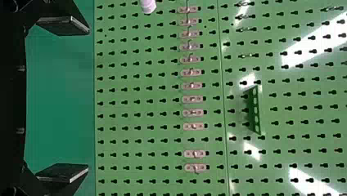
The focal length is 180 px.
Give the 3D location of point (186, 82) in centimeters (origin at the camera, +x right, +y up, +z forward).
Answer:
(4.5, 6.6, 66.9)

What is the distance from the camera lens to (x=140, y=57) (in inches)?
27.30

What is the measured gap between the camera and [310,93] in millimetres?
618

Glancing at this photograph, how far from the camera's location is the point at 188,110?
658 millimetres

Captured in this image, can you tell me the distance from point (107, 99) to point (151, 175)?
33.5cm

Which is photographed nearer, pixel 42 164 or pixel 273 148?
pixel 42 164

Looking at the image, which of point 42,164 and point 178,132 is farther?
point 178,132

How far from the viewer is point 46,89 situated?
1.562ft

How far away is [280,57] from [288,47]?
4.9cm

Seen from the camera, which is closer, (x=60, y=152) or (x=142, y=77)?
(x=60, y=152)

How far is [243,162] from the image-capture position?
629 mm

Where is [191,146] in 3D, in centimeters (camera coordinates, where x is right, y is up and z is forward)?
(6.2, -17.3, 65.1)

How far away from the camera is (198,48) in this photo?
2.199 ft

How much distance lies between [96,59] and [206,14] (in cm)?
46.7

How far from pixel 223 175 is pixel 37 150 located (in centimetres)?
57.5

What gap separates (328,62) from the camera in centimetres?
61.8

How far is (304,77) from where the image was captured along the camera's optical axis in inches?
24.55
